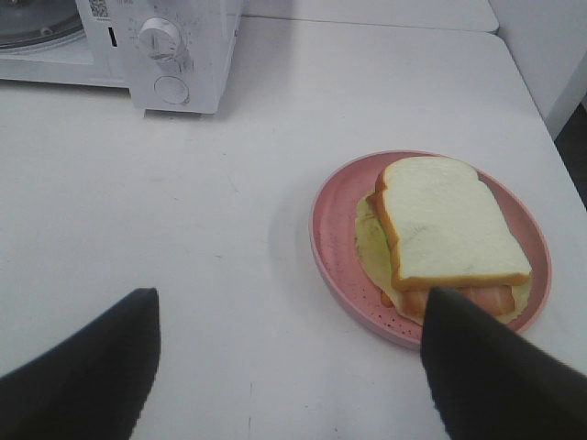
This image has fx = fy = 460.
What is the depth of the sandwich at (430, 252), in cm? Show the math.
Real span: about 12.7 cm
Edge pixels: (374, 283), (502, 215)
Span in the image = sqrt((502 - 374)^2 + (283 - 215)^2) = 145 px
Depth = focal length * real span / span in the image = 460 * 12.7 / 145 = 40.3 cm
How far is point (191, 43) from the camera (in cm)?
44.6
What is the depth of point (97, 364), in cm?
8.4
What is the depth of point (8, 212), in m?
0.437
